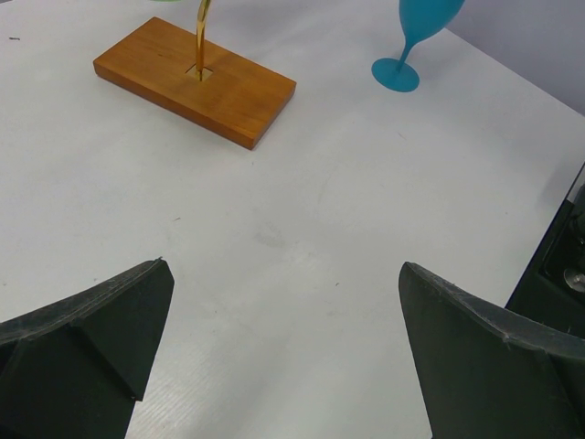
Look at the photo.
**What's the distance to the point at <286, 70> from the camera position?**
55 cm.

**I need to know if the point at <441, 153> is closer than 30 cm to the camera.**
No.

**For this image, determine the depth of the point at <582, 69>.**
65 cm.

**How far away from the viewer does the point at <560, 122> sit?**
62 cm.

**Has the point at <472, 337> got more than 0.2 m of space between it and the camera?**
No.

